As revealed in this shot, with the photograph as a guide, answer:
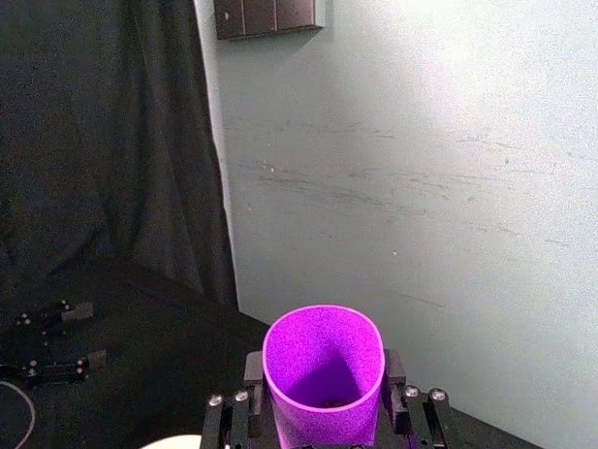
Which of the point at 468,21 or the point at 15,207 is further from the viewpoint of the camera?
the point at 15,207

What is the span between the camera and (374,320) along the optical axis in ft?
2.809

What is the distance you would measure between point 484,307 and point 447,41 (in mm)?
466

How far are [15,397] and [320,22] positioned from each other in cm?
76.8

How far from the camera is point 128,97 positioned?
0.824 meters

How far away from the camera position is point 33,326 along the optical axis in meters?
0.414

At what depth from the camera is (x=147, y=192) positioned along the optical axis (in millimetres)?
903

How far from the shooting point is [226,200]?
1011 mm

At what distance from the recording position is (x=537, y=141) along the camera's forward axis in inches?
22.48

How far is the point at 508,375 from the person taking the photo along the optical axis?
0.710 meters

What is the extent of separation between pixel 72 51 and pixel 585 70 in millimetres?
874

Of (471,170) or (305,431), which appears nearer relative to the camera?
(305,431)

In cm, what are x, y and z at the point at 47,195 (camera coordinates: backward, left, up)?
(-77.6, 51.8, 6.0)

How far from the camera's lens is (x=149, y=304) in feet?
2.261

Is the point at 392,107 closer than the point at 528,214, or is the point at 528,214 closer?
the point at 528,214

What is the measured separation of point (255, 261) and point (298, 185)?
10.95 inches

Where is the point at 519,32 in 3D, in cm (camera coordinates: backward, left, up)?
(-54.6, -31.8, 27.6)
